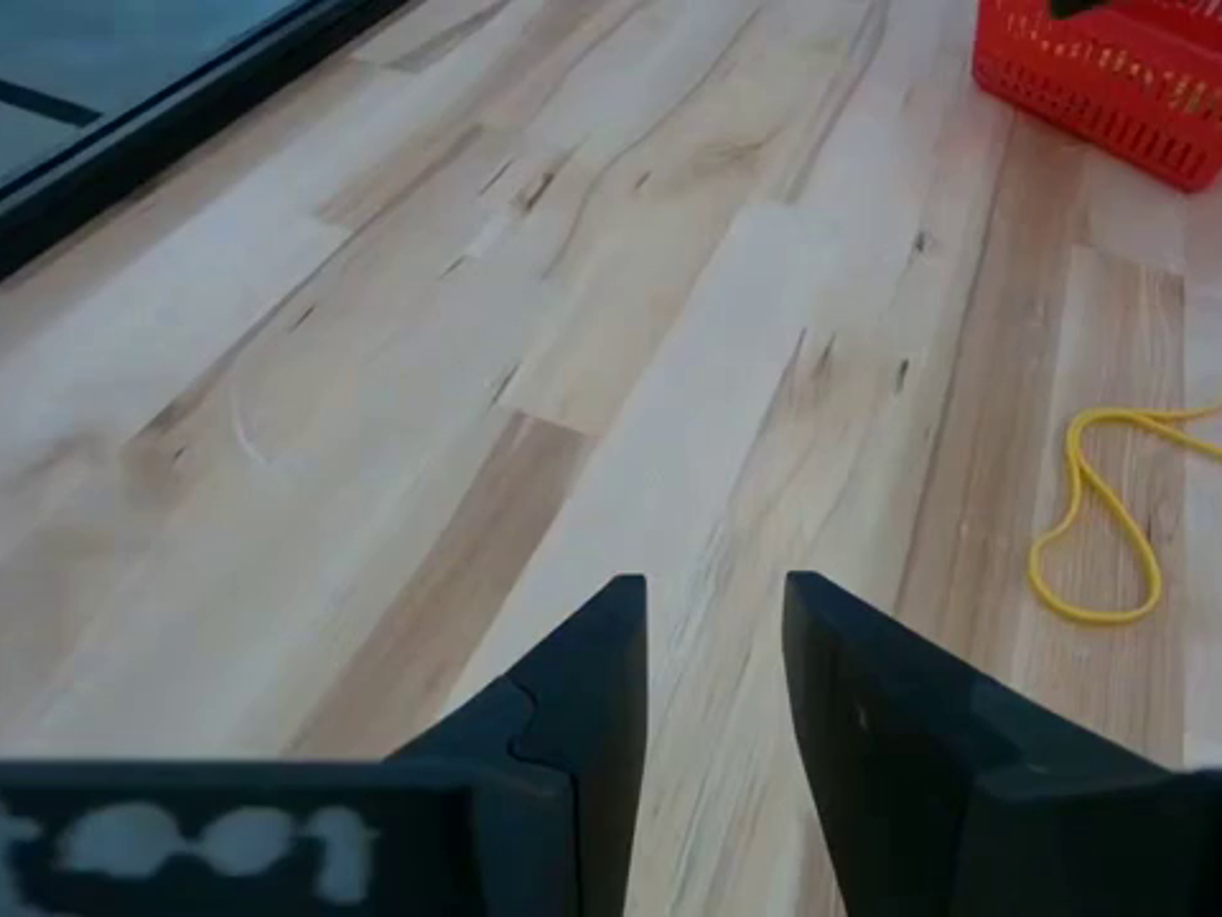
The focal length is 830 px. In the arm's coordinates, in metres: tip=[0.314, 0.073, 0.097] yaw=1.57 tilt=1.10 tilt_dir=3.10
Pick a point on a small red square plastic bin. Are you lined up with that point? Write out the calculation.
Small red square plastic bin: pixel (1179, 80)
Where the gripper would land if lowered vertically: (665, 862)
Error right in the picture ≈ 0.214 m
Error up in the picture ≈ 0.287 m
Picture right, in the arm's axes = (cos(yaw), sin(yaw)) = (cos(1.57), sin(1.57)) = (0.001, 1.000)
Picture up, in the arm's axes = (-sin(yaw), cos(yaw)) = (-1.000, 0.001)
Move = error right × picture right + error up × picture up = 0.214 × (0.001, 1.000) + 0.287 × (-1.000, 0.001) = (-0.287, 0.214) m
Goal = tip + move = (0.314, 0.073) + (-0.287, 0.214) = (0.027, 0.287) m
Distance to move = √((-0.287)² + 0.214²) = 0.358 m
Lined up (within 0.02 m)? 0.358 ≥ 0.02, so no
